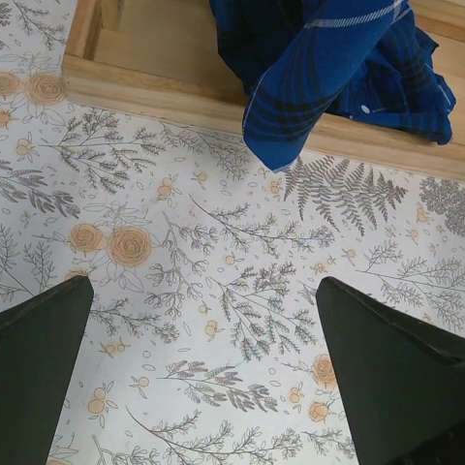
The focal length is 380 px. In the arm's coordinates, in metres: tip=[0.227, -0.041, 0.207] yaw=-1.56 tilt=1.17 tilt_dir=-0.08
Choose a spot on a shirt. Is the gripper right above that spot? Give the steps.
Shirt: at (351, 58)
Where the gripper would land: (159, 319)
Error right in the picture ≈ 0.068 m
Error up in the picture ≈ 0.109 m
Picture right, in the arm's axes = (cos(yaw), sin(yaw)) = (cos(-1.56), sin(-1.56)) = (0.011, -1.000)
Picture up, in the arm's axes = (-sin(yaw), cos(yaw)) = (1.000, 0.011)
Move = error right × picture right + error up × picture up = 0.068 × (0.011, -1.000) + 0.109 × (1.000, 0.011) = (0.110, -0.067) m
Goal = tip + move = (0.227, -0.041) + (0.110, -0.067) = (0.337, -0.108) m
Distance to move = √(0.110² + (-0.067)²) = 0.129 m
Lined up (within 0.02 m)? 0.129 ≥ 0.02, so no
